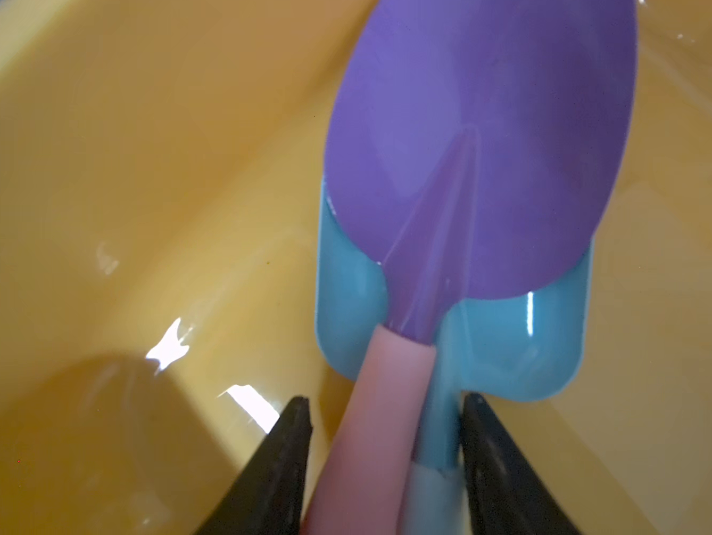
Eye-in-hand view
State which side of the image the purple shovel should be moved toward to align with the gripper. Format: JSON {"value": "left"}
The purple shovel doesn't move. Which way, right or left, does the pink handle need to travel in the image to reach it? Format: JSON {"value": "right"}
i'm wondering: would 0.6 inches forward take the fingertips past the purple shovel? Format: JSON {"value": false}
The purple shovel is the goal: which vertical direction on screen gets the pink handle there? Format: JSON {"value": "up"}
